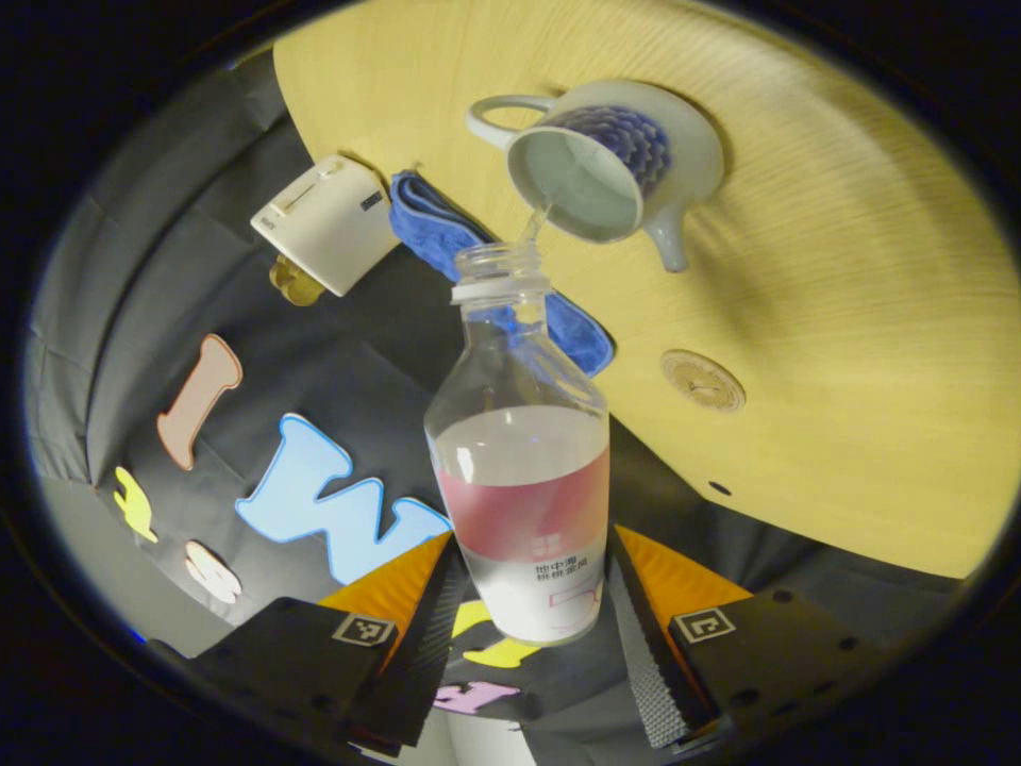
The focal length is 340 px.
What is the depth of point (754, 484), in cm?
47.5
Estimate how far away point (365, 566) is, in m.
0.540
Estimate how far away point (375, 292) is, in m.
0.542
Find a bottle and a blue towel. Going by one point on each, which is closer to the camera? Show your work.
Bottle: at (517, 416), depth ≈ 9.5 cm
Blue towel: at (432, 227), depth ≈ 32.9 cm
Compare the depths: 9.5 < 32.9
Answer: bottle
